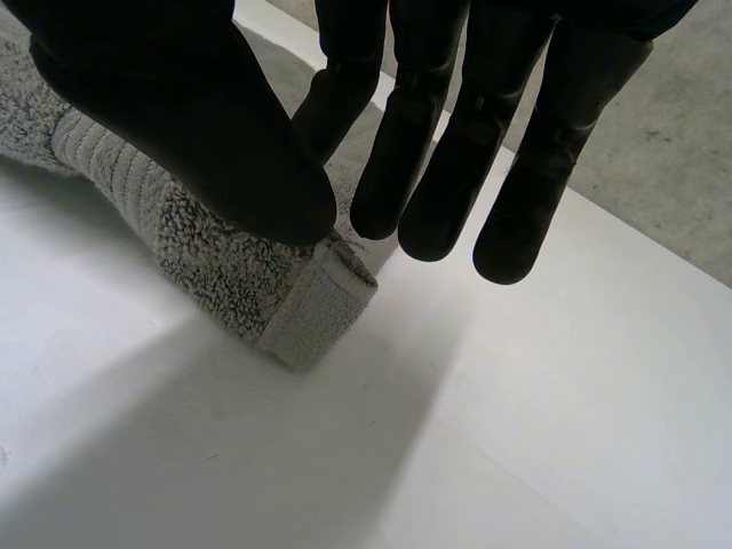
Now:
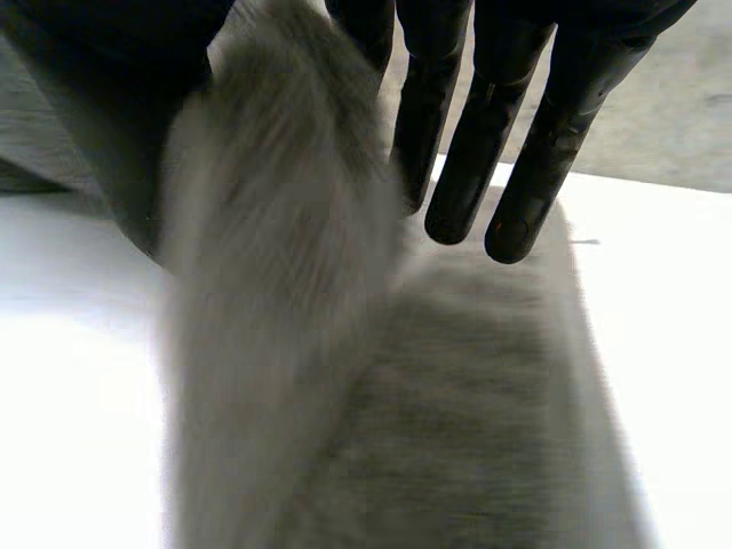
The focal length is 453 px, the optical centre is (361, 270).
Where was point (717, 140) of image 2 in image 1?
[640, 173]
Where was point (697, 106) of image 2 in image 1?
[636, 135]
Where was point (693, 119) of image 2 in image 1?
[629, 145]
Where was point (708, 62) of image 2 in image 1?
[662, 97]
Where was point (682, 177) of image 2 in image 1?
[599, 194]
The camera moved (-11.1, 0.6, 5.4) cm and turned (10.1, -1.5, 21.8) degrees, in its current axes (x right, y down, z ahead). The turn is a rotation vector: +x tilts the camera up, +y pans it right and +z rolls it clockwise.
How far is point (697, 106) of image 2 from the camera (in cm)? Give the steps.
Same point in image 1: (636, 135)
Lens distortion: small
Corrected for the turn = (636, 135) rotated by (-10.1, 1.5, -21.8) degrees = (584, 126)
Shift in x = 584 - 697 = -113 px
Pixels from centre = 584 - 361 = 223 px
Depth = (focal length * move right - pixels from centre * move ahead) / shift = (453 * (-11.1) - 223 * 5.4) / (-113) = (-5028.3 - 1204.2) / (-113) = -6232.5 / (-113) = 55.2 cm
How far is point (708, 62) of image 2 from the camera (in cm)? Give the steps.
Same point in image 1: (662, 97)
Lens distortion: small
Corrected for the turn = (662, 97) rotated by (-10.1, 1.5, -21.8) degrees = (590, 86)
Shift in x = 590 - 708 = -118 px
Pixels from centre = 590 - 361 = 229 px
Depth = (focal length * move right - pixels from centre * move ahead) / shift = (453 * (-11.1) - 229 * 5.4) / (-118) = (-5028.3 - 1236.6) / (-118) = -6264.9 / (-118) = 53.1 cm
